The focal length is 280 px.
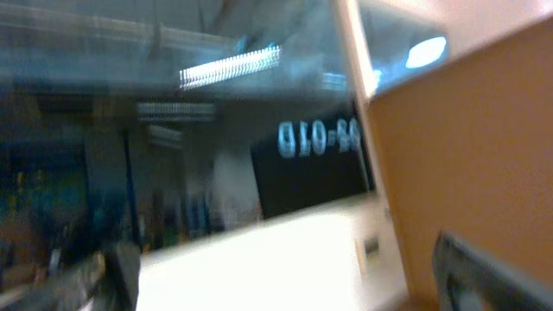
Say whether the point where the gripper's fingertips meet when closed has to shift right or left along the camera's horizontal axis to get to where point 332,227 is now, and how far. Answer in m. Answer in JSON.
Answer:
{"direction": "right", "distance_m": 0.188}

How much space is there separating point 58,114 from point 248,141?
101.8 centimetres

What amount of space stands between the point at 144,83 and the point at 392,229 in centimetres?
156.5

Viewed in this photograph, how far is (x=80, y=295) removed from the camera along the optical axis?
6.5cm

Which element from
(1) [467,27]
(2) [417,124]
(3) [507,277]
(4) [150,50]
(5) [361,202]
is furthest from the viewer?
(4) [150,50]

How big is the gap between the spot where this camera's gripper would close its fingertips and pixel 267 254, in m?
0.741

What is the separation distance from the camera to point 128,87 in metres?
1.635

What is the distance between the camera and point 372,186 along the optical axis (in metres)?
1.112

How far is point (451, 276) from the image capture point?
8.0 cm

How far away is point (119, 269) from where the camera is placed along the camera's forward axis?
0.262ft

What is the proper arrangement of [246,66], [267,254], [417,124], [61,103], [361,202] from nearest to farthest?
[267,254], [417,124], [361,202], [61,103], [246,66]

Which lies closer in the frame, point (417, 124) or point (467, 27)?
point (417, 124)

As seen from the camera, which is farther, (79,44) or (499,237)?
(79,44)

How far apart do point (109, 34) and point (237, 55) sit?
2.544 ft

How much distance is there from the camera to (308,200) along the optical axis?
1327 millimetres

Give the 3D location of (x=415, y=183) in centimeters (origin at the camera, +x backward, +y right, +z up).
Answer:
(-99.0, 49.0, -9.8)

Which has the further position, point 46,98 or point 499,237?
point 46,98

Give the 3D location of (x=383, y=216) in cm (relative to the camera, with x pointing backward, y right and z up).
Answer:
(-110.9, 42.1, -23.9)

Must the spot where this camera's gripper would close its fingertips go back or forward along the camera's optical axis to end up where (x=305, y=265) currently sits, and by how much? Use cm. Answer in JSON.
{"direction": "forward", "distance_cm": 76.1}

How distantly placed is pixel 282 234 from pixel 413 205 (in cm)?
50.4

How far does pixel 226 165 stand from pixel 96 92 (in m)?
0.828

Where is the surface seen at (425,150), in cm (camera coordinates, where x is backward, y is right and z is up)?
(-95.2, 50.7, 1.8)

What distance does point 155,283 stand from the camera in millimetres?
625

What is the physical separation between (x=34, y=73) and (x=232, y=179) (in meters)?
1.137

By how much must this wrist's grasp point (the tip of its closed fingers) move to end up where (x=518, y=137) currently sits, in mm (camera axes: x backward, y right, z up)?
(-657, 657, 83)

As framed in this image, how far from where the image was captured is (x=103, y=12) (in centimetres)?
163.0

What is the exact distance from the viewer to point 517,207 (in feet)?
2.500
